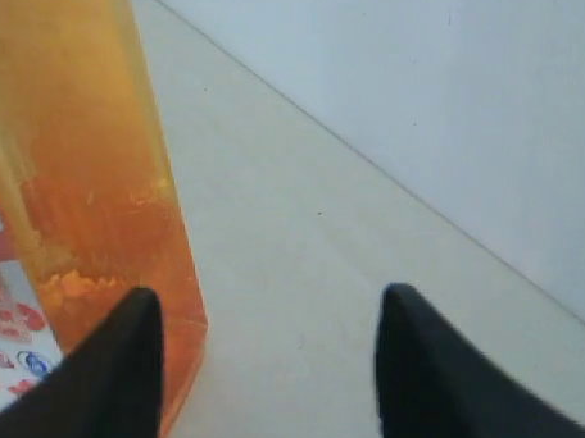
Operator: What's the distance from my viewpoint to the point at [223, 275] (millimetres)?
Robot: ~329 millimetres
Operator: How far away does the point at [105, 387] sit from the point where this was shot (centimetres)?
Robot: ~8.4 centimetres
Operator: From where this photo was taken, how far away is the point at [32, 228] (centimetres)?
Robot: ~18.5 centimetres
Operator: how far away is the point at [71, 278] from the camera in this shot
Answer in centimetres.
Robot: ~20.8 centimetres
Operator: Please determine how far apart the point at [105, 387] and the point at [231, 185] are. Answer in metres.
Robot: ~0.306 metres
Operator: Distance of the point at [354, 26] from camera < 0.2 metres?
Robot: No
